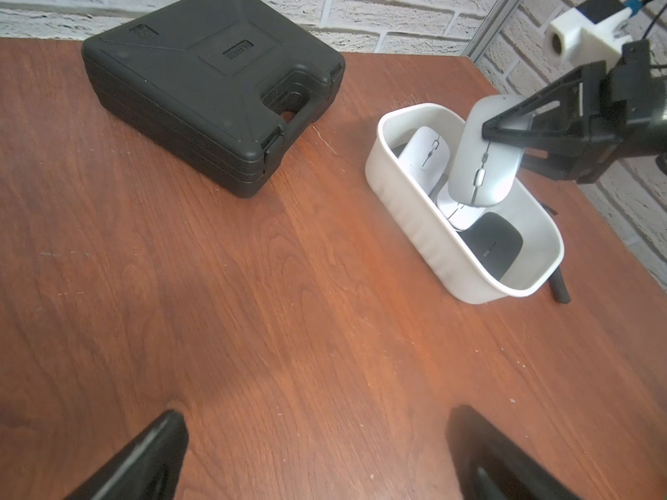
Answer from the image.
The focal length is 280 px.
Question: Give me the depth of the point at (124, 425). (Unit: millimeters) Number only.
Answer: 188

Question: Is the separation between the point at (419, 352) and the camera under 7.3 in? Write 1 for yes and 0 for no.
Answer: 0

